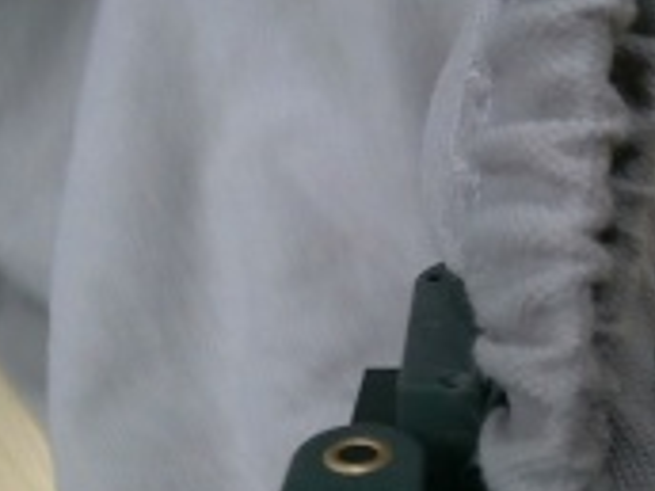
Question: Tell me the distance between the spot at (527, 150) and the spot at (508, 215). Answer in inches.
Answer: 0.3in.

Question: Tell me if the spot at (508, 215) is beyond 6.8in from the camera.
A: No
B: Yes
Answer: A

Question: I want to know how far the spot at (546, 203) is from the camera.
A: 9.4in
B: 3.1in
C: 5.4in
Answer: B

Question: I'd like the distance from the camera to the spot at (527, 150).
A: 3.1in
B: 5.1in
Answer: A

